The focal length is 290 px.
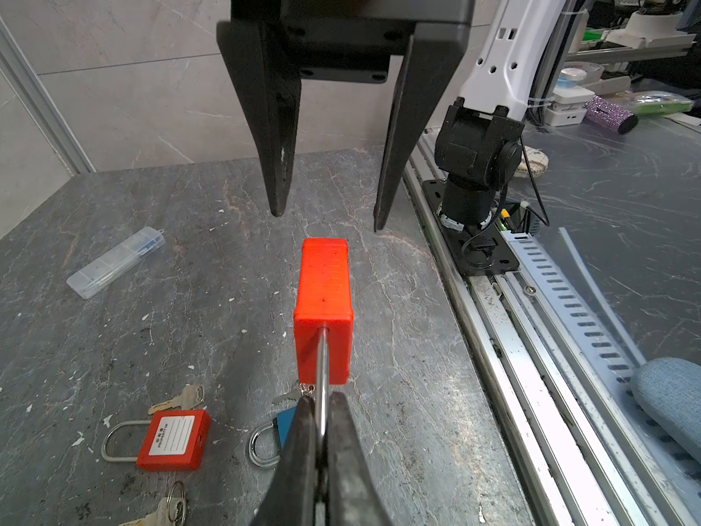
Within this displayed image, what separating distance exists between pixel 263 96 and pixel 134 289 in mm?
374

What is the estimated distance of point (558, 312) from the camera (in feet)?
1.109

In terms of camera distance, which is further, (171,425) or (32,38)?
(32,38)

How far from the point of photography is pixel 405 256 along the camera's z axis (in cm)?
40.4

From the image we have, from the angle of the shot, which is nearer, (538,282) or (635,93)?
(538,282)

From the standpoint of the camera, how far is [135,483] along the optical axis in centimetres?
23.3

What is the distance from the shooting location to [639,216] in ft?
1.441

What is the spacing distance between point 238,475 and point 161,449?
0.216 ft

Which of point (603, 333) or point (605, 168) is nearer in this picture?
point (603, 333)

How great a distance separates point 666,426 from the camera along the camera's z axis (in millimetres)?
252

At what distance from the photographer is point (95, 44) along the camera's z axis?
19.72 inches

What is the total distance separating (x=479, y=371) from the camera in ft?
1.003

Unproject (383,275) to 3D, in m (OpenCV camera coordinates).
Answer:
(0.039, 0.014, 0.382)

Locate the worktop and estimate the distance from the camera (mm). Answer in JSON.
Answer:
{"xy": [39, 365], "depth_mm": 300}

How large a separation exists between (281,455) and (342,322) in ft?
0.128

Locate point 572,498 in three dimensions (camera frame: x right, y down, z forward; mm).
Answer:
(157, 156, 235)

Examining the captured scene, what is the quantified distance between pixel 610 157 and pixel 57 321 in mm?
872

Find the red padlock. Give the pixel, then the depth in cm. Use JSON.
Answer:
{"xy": [324, 295], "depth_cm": 10.5}

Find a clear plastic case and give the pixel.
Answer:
[116, 261]

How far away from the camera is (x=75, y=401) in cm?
27.5
